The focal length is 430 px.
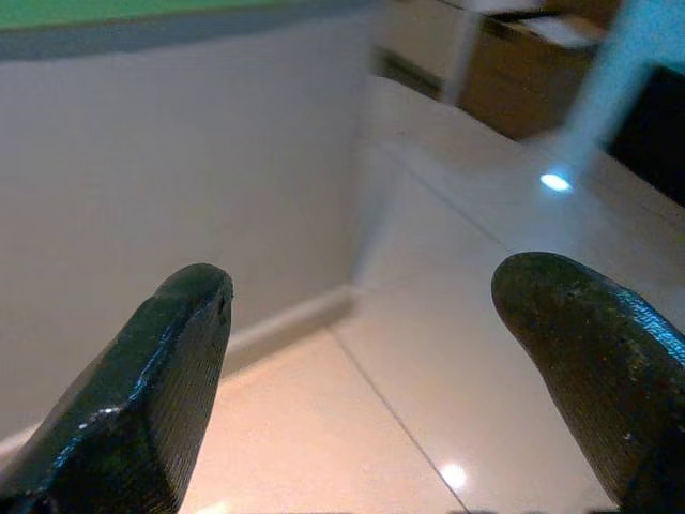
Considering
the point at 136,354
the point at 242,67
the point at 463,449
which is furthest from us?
the point at 463,449

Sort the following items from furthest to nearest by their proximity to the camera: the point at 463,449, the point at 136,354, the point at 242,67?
the point at 463,449, the point at 242,67, the point at 136,354

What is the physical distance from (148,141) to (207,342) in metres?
0.43

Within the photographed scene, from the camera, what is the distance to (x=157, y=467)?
6.4 cm

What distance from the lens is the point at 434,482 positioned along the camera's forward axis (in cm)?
72.3

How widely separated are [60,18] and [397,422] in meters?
0.74

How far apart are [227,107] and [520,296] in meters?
0.45

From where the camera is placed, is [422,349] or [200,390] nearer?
[200,390]

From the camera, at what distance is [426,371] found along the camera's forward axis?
2.752 ft

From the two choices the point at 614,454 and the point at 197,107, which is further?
the point at 197,107

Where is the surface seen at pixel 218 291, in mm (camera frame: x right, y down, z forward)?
(-26, 8, 89)

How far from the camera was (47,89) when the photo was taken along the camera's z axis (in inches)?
14.64

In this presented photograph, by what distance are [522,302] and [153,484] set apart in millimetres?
76

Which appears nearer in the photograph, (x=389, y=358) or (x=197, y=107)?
(x=197, y=107)

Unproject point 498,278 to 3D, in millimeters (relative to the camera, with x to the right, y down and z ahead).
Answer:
(36, 6, 101)

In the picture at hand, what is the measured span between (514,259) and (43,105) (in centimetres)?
43.4

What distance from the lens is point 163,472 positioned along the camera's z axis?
6.5 centimetres

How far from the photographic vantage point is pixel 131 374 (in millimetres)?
61

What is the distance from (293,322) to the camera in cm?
83.3

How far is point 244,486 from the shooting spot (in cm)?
68.5

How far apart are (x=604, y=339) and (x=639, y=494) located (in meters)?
0.02

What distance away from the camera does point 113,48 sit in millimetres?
379

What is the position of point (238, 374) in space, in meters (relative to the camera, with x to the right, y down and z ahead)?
(-0.201, 0.234, 0.817)
